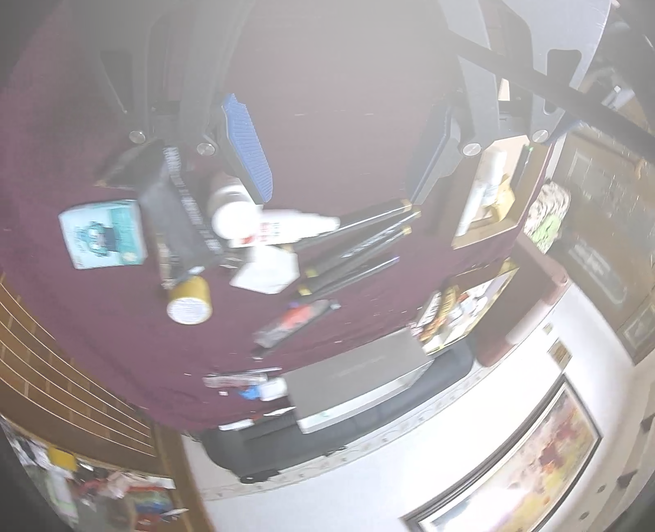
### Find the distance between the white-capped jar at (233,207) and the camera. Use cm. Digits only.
14.1

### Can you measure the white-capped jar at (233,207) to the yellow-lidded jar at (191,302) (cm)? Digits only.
11.6

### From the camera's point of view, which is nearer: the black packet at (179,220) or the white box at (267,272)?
black packet

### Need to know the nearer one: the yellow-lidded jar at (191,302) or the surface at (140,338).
yellow-lidded jar at (191,302)

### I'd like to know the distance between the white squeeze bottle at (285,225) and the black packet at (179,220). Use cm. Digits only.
8.6

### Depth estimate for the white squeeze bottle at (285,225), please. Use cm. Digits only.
20.3

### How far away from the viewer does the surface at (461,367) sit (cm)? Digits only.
148.9

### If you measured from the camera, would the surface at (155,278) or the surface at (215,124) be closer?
surface at (215,124)

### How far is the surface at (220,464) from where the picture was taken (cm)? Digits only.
98.7

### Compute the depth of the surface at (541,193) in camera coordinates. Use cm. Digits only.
163.2

